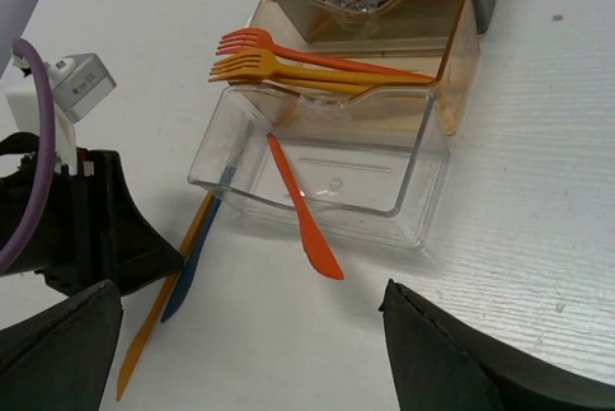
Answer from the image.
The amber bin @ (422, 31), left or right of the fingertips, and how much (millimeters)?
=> 113 mm right
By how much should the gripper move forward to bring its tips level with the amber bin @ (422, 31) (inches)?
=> 10.3 in
